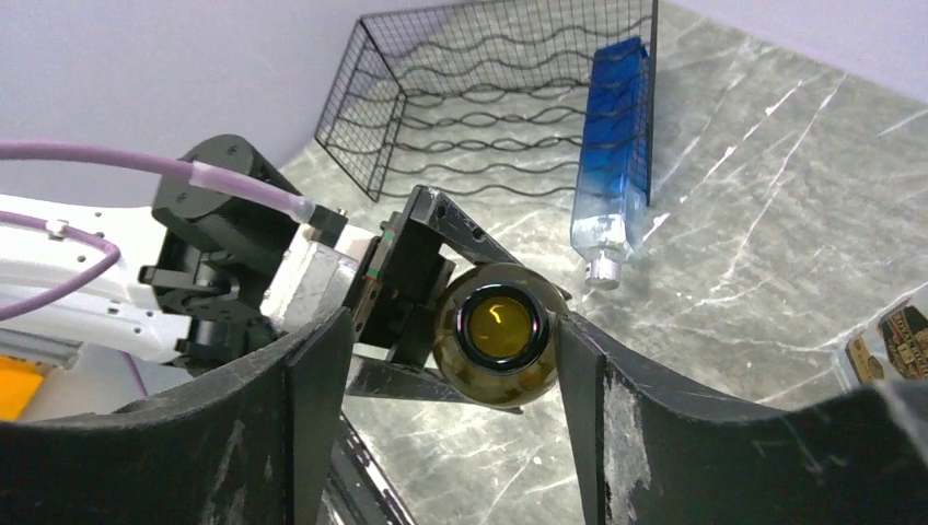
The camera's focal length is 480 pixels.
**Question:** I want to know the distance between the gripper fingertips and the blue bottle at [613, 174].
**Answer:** Around 40 cm.

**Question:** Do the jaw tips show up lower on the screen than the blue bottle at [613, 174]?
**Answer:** Yes.

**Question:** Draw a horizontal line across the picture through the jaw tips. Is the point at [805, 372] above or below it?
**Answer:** Below.

